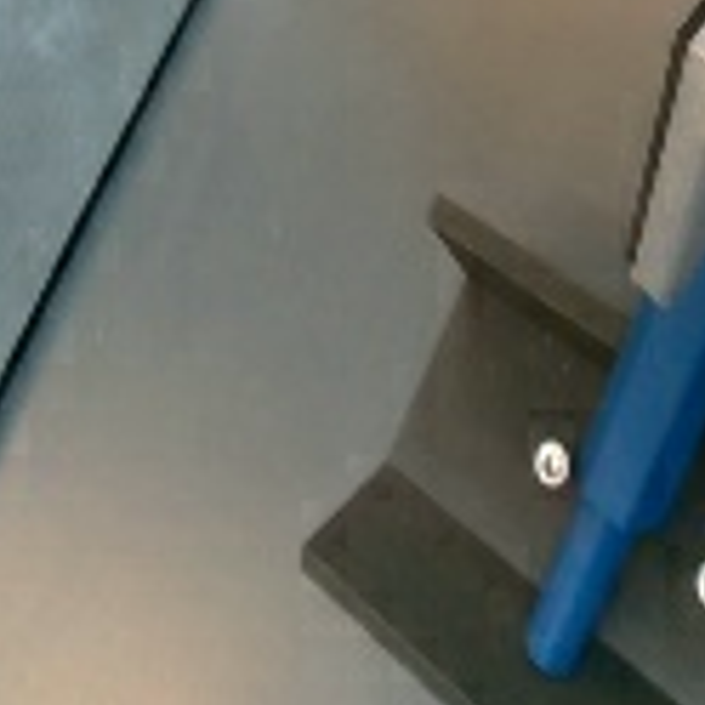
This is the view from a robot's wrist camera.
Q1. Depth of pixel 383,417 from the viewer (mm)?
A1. about 293 millimetres

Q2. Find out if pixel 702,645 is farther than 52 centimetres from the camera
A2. no

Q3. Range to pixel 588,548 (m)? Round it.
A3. about 0.22 metres

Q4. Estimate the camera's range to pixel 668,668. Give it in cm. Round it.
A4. about 24 centimetres

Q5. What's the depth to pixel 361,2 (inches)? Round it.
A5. about 13 inches

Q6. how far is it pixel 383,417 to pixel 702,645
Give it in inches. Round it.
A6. about 4 inches

